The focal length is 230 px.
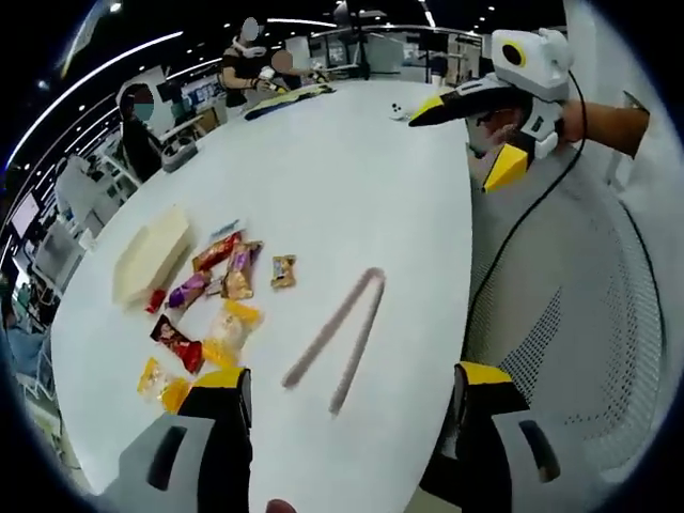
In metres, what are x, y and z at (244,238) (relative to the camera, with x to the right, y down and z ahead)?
(-0.149, -0.035, 0.299)

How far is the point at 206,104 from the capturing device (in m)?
3.156

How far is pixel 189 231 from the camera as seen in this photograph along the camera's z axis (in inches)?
13.20

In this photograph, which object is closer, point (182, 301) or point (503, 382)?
point (503, 382)

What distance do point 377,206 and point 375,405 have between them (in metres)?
0.246

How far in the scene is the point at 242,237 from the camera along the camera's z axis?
0.984 ft

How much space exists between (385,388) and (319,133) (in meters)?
0.595

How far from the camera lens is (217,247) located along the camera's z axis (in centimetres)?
27.5

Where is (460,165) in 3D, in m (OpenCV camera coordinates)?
(0.215, -0.189, 0.370)

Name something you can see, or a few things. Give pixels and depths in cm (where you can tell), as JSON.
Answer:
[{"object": "grey mesh chair", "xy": [577, 321]}, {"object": "white table", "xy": [353, 192], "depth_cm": 33.5}, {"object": "shallow beige container", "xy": [144, 257]}]

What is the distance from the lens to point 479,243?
0.259 m

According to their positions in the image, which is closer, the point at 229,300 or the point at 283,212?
the point at 229,300

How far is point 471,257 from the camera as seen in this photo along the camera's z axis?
0.247 m

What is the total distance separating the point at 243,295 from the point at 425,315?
195 millimetres

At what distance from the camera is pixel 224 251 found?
0.894 feet

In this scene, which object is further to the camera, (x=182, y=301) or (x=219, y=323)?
(x=182, y=301)

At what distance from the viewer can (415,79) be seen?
3450mm

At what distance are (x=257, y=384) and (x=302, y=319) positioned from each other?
8.0 centimetres
